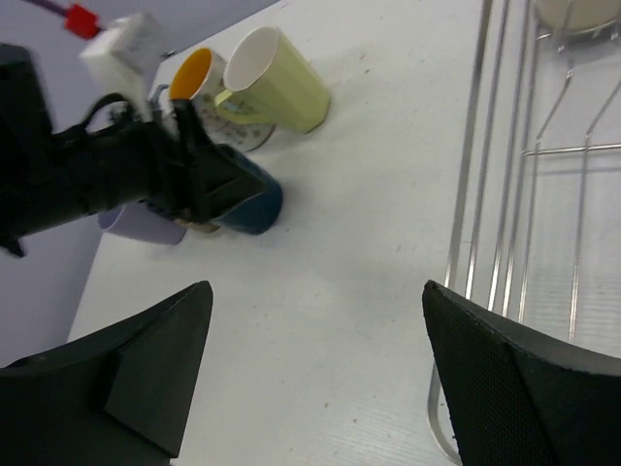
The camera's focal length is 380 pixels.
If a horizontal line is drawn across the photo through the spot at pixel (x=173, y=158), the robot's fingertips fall below it.
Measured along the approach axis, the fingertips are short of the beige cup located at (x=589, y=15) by 222 millimetres.
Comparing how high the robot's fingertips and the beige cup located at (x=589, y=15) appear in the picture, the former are lower.
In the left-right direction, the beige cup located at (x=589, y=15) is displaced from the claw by 200 millimetres right.
